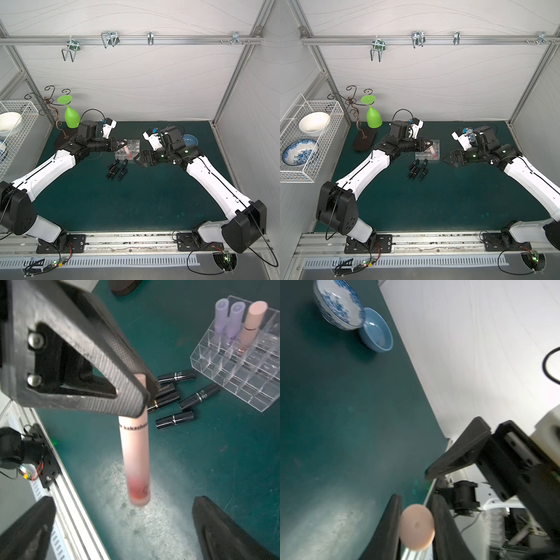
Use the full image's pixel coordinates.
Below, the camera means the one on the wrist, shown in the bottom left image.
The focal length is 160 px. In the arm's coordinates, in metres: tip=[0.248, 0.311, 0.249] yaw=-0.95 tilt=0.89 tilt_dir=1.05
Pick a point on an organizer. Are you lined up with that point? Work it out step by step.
Organizer: pixel (255, 393)
Where the gripper would land, going straight down: (142, 498)
Offset right in the image: about 0.139 m
Offset up in the image: about 0.140 m
Image right, in the arm's axes = (cos(yaw), sin(yaw)) = (cos(-0.95), sin(-0.95)) = (0.582, -0.813)
Image up, in the arm's axes = (-sin(yaw), cos(yaw)) = (0.813, 0.582)
Move = offset right * image right + offset up * image up = 0.139 * (0.582, -0.813) + 0.140 * (0.813, 0.582) = (0.195, -0.032) m
Target = tip + move = (0.248, 0.311) + (0.195, -0.032) = (0.443, 0.279) m
Distance to move = sqrt(0.195^2 + (-0.032)^2) = 0.198 m
Lined up (within 0.02 m)? 0.198 >= 0.02, so no
